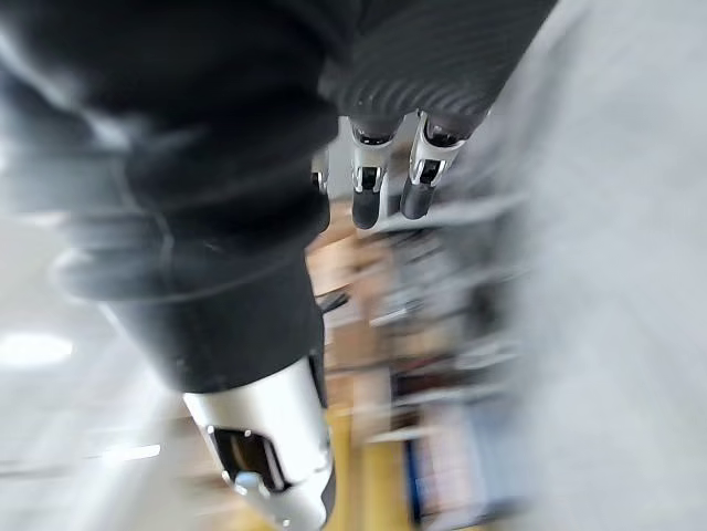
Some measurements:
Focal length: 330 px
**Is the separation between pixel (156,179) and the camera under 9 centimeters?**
Yes.

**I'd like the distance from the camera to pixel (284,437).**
9.5 centimeters.

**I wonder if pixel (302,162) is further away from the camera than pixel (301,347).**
No.

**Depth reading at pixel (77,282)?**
It's about 6.4 centimeters away.

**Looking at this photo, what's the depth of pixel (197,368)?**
It's about 7.9 centimeters away.

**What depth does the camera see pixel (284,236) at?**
Somewhere near 6.9 centimeters.

